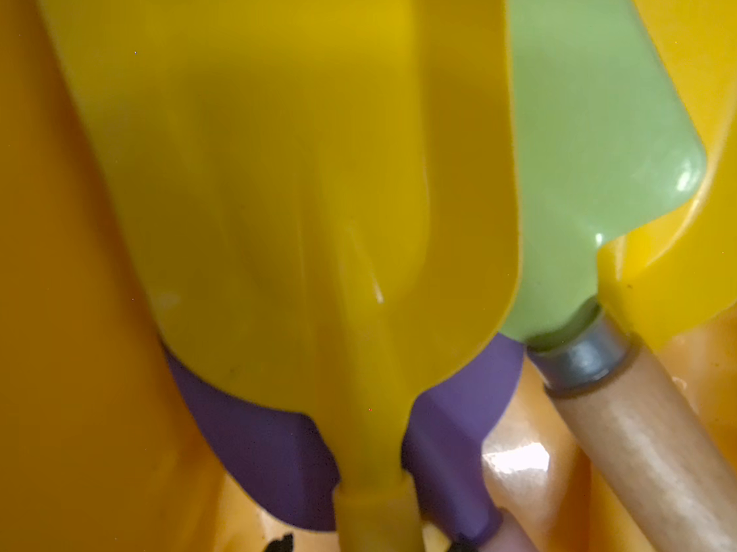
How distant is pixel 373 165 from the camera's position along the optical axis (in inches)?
2.74

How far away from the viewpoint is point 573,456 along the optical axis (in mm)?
124

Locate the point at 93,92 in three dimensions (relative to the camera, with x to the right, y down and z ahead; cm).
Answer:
(-4.0, -2.5, 6.6)

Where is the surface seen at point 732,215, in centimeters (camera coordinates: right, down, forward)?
(8.4, -1.3, 10.3)

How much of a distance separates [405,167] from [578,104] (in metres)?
0.033

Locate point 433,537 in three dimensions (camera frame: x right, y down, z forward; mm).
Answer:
(14, 52, 90)

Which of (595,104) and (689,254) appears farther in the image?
(689,254)

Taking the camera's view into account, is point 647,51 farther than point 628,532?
No

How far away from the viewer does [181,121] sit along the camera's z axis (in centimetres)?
6.8

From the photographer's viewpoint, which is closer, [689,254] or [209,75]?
[209,75]

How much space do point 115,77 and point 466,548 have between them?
98 millimetres

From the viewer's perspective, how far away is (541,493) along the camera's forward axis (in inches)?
4.93

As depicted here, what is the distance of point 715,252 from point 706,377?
3.3 centimetres

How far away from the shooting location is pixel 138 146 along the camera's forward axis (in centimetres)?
6.9

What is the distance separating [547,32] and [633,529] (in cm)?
10.1

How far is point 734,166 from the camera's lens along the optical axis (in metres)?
0.101

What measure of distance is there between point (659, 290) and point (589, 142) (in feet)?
0.178

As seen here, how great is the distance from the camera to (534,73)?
0.075m

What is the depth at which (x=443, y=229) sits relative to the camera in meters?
0.072

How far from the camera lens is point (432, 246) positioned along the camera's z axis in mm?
73
